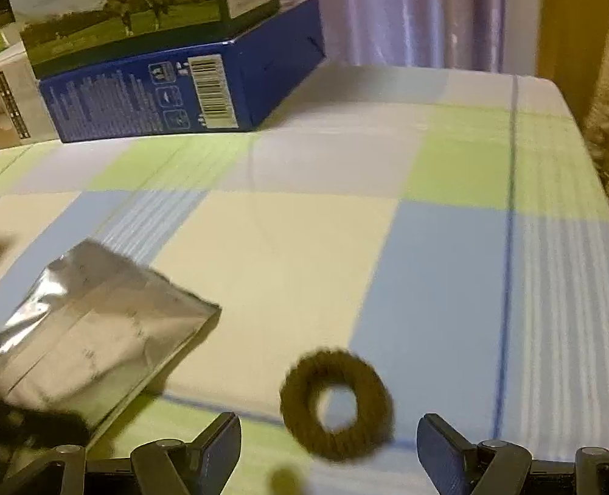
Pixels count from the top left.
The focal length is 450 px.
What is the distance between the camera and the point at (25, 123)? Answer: 518 mm
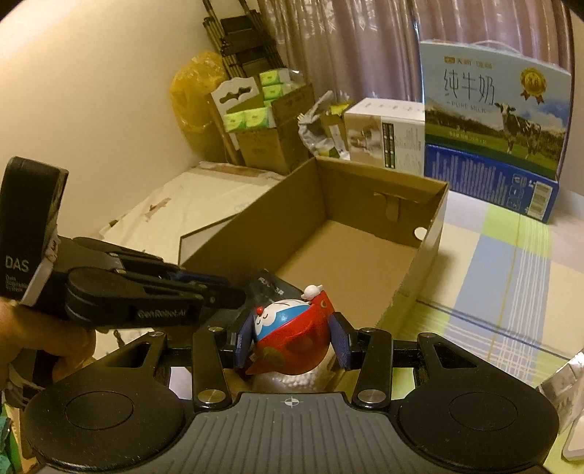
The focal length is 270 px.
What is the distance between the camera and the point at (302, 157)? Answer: 1239 mm
